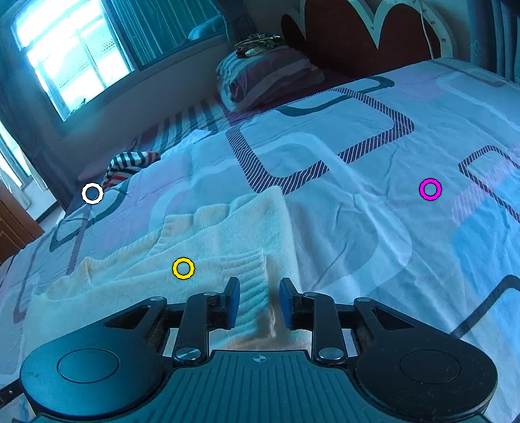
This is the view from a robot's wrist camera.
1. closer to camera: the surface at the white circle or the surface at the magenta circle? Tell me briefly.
That would be the surface at the magenta circle.
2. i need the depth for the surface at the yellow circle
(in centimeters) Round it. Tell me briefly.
Depth: 21 cm.
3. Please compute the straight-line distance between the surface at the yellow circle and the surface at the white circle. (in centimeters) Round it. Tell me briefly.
approx 141 cm
